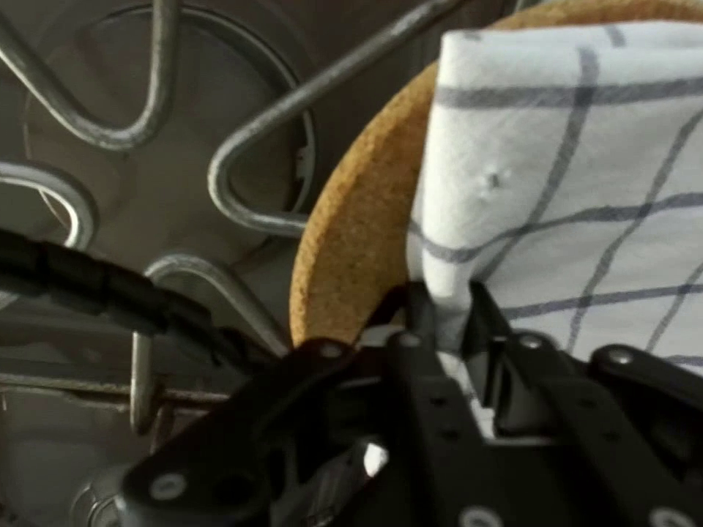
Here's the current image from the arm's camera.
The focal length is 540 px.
Calculate the distance from the round cork trivet at 359,249 to the spot at 452,332. I need it in millimetres. Just the number.
=> 37
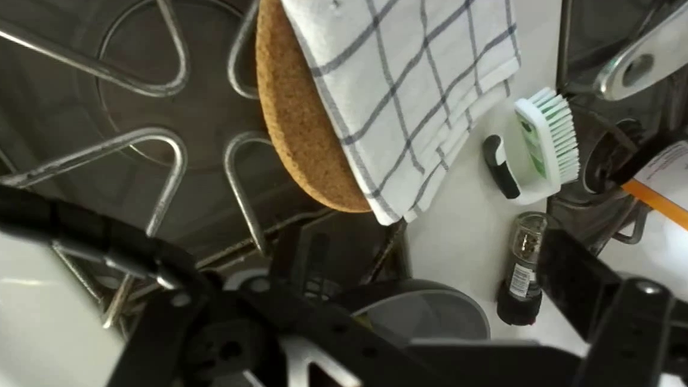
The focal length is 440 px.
Calculate the distance from the spot at 670,109 to the metal handle at 665,55. I need it in millimetres. Just the number.
=> 79
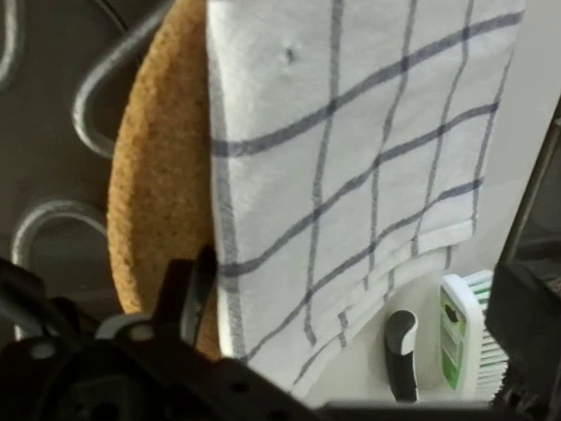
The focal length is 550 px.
Calculate the distance from the dark-checked white cloth towel at 355,138 to the rounded brown cork board at 160,169. I need it in millimetres. Just the number.
=> 66
